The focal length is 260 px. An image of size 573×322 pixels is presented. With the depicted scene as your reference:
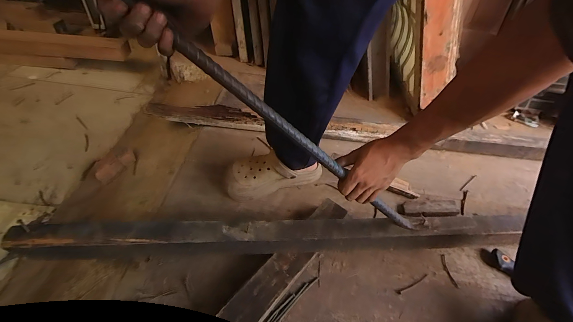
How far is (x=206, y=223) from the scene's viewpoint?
511 millimetres

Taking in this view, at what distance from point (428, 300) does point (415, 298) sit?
29 mm

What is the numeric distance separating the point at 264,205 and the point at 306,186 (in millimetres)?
132

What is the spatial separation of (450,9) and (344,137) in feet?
1.497

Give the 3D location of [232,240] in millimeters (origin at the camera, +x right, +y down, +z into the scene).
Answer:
(-103, 151, 496)

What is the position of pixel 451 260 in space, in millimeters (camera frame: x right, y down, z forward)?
(401, 242, 642)

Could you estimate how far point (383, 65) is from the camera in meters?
1.045

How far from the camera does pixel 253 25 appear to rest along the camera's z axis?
3.576ft

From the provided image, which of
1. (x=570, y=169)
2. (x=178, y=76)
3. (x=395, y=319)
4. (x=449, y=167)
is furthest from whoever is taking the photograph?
(x=178, y=76)

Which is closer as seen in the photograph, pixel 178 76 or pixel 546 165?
pixel 546 165

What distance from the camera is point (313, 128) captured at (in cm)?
56.8

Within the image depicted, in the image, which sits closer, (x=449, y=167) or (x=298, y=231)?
(x=298, y=231)

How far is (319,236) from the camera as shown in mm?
514

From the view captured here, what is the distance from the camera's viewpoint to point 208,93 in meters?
1.062

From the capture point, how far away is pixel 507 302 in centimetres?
58.5

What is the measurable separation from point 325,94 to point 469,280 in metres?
0.542

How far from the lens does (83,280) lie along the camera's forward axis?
565 mm

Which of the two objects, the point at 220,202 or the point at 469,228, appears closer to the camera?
the point at 469,228

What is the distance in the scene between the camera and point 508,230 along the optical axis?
57.6 centimetres

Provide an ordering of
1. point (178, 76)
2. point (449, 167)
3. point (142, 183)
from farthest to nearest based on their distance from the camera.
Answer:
point (178, 76), point (449, 167), point (142, 183)

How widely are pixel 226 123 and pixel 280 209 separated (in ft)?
1.226

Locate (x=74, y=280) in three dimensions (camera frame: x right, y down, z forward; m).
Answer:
(-0.466, 0.265, 0.572)

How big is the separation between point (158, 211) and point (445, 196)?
80.0cm
